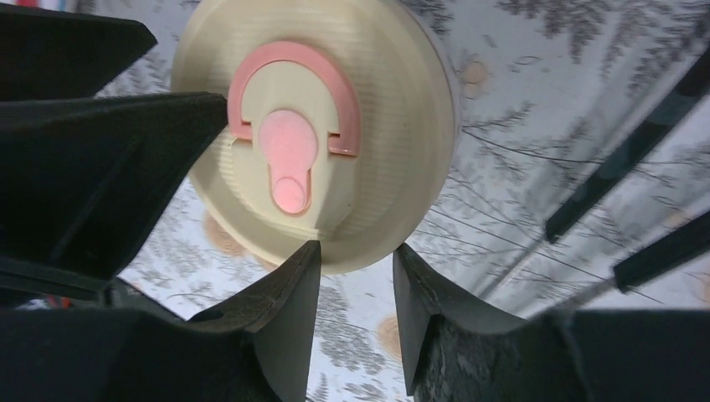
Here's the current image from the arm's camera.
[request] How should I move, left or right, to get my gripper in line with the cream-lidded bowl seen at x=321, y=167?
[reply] left
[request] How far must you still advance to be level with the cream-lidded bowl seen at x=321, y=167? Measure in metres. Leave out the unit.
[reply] 0.014
